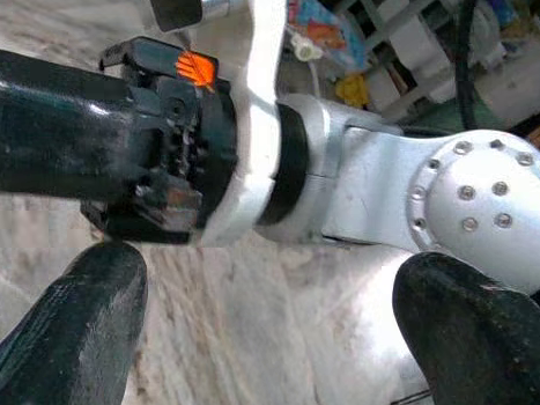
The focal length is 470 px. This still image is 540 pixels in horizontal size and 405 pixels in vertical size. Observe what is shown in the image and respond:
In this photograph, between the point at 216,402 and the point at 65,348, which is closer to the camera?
the point at 65,348

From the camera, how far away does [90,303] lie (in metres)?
0.068

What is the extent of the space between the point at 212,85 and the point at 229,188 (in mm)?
32

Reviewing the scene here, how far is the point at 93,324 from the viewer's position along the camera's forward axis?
0.211ft

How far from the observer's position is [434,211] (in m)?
0.195

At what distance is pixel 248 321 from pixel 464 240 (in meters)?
0.991

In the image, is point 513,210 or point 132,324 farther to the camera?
point 513,210

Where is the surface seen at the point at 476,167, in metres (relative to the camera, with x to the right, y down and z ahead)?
(0.081, -0.014, 0.191)

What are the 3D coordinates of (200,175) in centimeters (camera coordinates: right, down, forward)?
(-2.1, -0.8, 13.7)

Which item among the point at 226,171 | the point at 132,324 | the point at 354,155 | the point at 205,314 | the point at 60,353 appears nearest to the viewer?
the point at 60,353

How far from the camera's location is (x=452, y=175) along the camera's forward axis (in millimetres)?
191

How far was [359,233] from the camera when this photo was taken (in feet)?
0.651

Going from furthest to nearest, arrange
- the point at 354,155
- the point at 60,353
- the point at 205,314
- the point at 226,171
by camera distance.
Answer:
1. the point at 205,314
2. the point at 354,155
3. the point at 226,171
4. the point at 60,353

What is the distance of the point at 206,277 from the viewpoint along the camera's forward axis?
3.598 feet

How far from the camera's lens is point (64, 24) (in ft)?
3.771

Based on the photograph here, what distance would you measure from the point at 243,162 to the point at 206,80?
27 millimetres

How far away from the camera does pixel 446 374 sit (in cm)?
8.1

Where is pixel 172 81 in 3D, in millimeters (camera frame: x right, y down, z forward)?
(-27, -34, 130)

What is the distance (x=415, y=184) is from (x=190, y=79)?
0.103m

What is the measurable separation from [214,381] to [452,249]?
34.61 inches

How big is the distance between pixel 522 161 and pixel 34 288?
81.8 centimetres

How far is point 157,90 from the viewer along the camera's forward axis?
0.126m
